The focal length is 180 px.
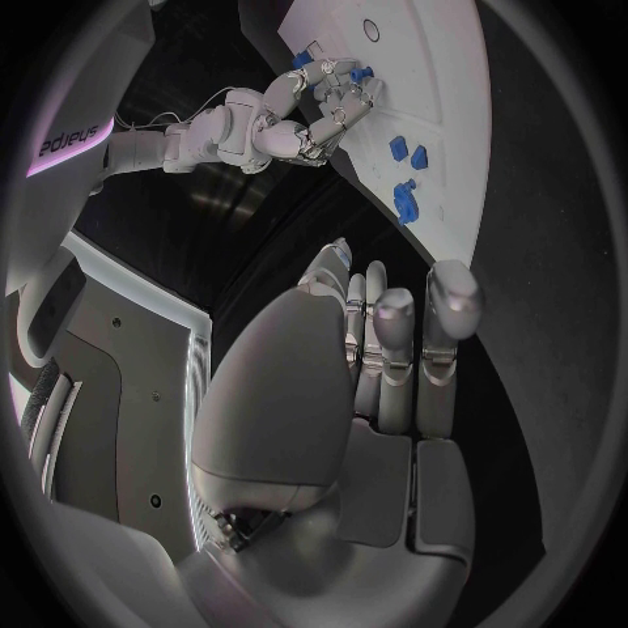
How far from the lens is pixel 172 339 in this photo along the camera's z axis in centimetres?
109.3

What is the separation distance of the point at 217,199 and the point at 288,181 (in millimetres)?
379

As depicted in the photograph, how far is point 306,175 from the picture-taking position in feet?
2.39

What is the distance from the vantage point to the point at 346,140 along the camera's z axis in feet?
0.98

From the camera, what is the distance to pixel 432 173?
0.15 meters

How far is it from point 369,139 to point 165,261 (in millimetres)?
1426

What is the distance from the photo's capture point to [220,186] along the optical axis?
0.72 m

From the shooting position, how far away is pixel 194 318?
1.29 metres

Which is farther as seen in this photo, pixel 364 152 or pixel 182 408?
pixel 182 408

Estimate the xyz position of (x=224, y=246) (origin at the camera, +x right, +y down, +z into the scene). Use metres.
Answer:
(-0.560, -0.335, 0.978)

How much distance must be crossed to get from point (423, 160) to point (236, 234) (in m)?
1.00

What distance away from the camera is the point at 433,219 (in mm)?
210

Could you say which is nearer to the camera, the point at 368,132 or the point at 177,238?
the point at 368,132

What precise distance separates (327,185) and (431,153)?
67.2 cm

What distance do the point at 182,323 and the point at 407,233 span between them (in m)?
1.55

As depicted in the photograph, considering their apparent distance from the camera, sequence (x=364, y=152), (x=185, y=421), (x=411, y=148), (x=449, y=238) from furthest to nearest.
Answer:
(x=185, y=421)
(x=364, y=152)
(x=449, y=238)
(x=411, y=148)

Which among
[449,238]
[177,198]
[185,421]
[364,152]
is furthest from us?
[185,421]

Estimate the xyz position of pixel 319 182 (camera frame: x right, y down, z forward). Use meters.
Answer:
(0.019, -0.496, 0.745)

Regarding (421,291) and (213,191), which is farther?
(213,191)

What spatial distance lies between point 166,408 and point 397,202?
4.799 feet

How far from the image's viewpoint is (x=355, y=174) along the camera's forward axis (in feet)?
1.36

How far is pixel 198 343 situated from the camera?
1.21m

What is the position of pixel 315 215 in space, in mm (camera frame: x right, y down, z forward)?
(1, -345, 723)
